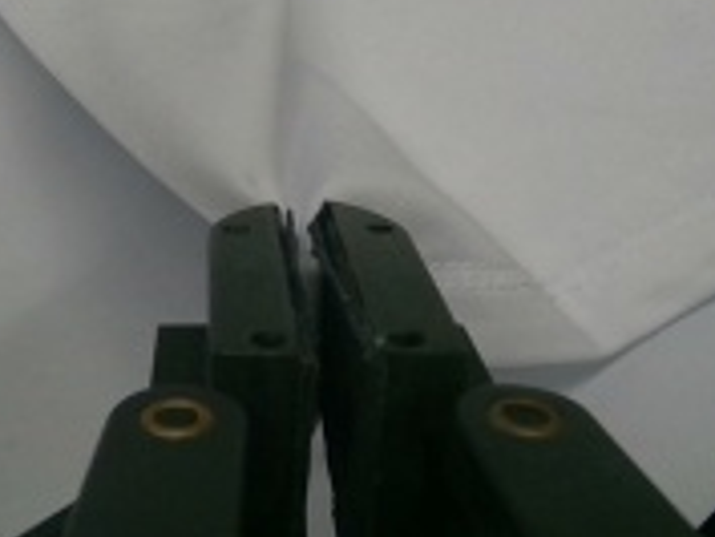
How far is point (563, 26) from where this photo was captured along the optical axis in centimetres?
17.7

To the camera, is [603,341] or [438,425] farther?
[603,341]

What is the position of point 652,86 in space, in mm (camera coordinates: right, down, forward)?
(54, -34, 172)

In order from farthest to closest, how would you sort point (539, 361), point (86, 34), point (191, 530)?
point (86, 34) → point (539, 361) → point (191, 530)

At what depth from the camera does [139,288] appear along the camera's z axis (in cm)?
14.6

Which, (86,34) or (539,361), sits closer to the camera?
(539,361)

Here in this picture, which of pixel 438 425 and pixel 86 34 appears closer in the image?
pixel 438 425

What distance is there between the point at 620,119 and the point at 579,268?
0.111 ft

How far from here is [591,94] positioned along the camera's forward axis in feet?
0.559

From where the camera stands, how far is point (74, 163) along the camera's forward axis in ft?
0.510

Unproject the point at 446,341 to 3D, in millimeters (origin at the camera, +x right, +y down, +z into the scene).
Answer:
(8, 6, 81)

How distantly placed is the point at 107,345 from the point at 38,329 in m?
0.012

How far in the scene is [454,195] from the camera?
0.504ft

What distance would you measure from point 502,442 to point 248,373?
0.022 m

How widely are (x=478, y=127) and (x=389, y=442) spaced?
0.322 ft

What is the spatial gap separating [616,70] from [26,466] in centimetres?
12.8

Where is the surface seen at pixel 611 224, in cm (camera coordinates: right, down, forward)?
(4.3, -0.8, 15.9)

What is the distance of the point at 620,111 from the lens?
0.556 ft

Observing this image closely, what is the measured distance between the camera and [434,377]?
0.260 feet

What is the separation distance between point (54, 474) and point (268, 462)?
6.7 centimetres

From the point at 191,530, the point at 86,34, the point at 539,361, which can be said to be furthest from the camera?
the point at 86,34

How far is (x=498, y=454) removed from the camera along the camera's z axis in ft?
0.230

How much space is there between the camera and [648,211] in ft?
0.527
